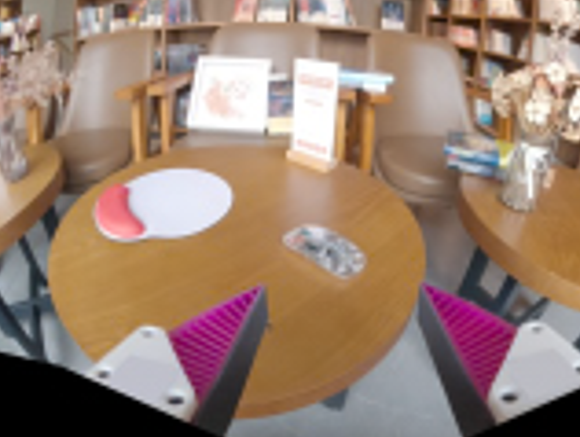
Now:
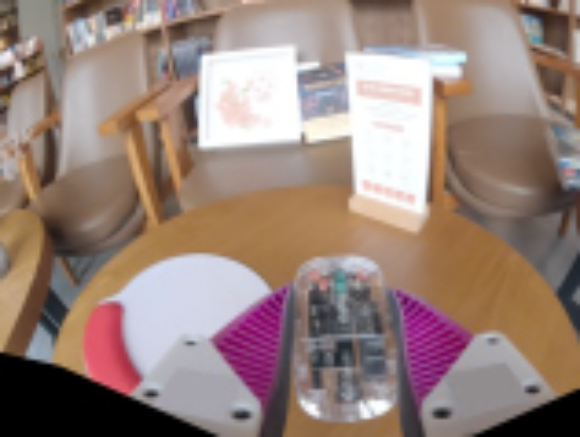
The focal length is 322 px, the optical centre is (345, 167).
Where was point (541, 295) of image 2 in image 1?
[399, 211]
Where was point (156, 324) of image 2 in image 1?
[151, 197]
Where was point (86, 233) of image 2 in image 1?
[86, 172]
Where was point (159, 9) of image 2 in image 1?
[162, 13]
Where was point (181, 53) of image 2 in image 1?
[174, 55]
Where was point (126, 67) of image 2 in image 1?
[135, 55]
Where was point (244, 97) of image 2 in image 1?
[226, 94]
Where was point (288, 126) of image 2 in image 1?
[256, 120]
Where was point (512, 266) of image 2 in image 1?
[384, 195]
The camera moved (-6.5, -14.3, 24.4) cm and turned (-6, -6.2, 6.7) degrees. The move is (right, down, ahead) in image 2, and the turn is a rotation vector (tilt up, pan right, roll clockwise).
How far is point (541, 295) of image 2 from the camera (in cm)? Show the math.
Match in image 1: (399, 211)
Lens distortion: too large to triangulate
Estimated depth: about 29.4 cm
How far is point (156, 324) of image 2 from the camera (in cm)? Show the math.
Match in image 1: (151, 197)
Lens distortion: too large to triangulate
Estimated depth: about 28.4 cm
